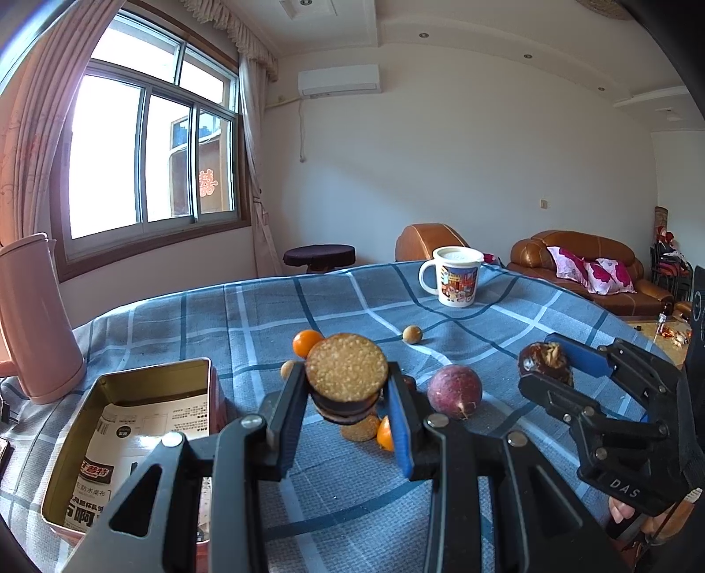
Between the table at (x=247, y=318) and the surface at (x=278, y=111), the one that lies farther from the camera is the surface at (x=278, y=111).
The surface at (x=542, y=362) appears at a camera distance of 124 millimeters.
Of the two, the surface at (x=312, y=325) and the open tin at (x=132, y=423), the farther is the surface at (x=312, y=325).
The range from the camera to the surface at (x=448, y=352) is 317 millimeters.
Between the surface at (x=339, y=164) and the surface at (x=353, y=359), the greater distance from the camera belongs to the surface at (x=339, y=164).
Between the open tin at (x=132, y=423) and the table at (x=247, y=318), the distance is 246 millimeters.
As the crow flies, the surface at (x=328, y=151) to the surface at (x=278, y=111) is 712 millimeters.
